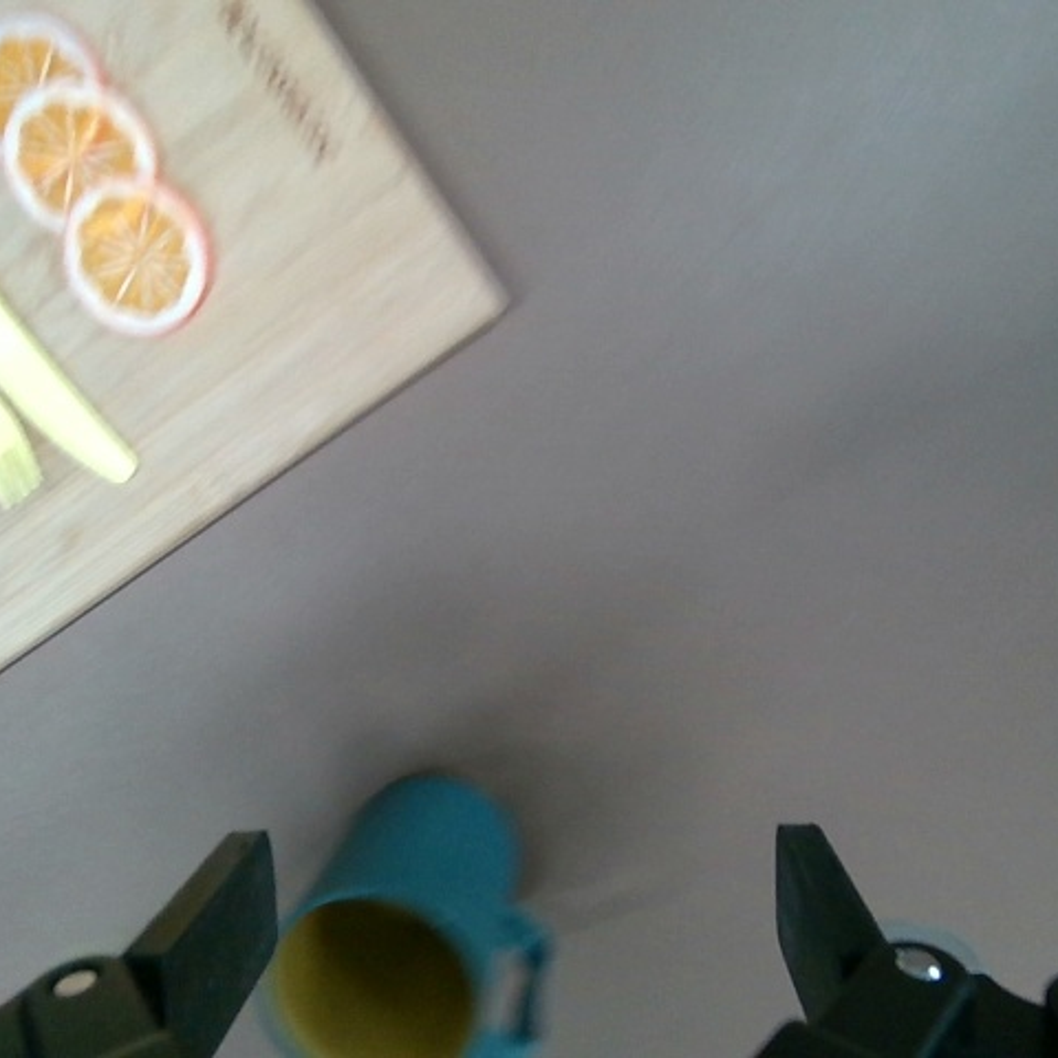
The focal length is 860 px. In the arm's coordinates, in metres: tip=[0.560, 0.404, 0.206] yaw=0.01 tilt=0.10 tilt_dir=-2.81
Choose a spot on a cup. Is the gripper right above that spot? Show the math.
Cup: pixel (402, 937)
Spot straight below the gripper: (599, 604)
Offset right in the image ≈ -0.080 m
Offset up in the image ≈ -0.131 m
Image right, in the arm's axes = (cos(yaw), sin(yaw)) = (cos(0.01), sin(0.01)) = (1.000, 0.010)
Image up, in the arm's axes = (-sin(yaw), cos(yaw)) = (-0.010, 1.000)
Move = offset right × image right + offset up × image up = -0.080 × (1.000, 0.010) + (-0.131) × (-0.010, 1.000) = (-0.079, -0.132) m
New position = tip + move = (0.560, 0.404) + (-0.079, -0.132) = (0.481, 0.272) m
Length of the move = √((-0.079)² + (-0.132)²) = 0.154 m
Lined up (within 0.02 m)? 0.154 ≥ 0.02, so no
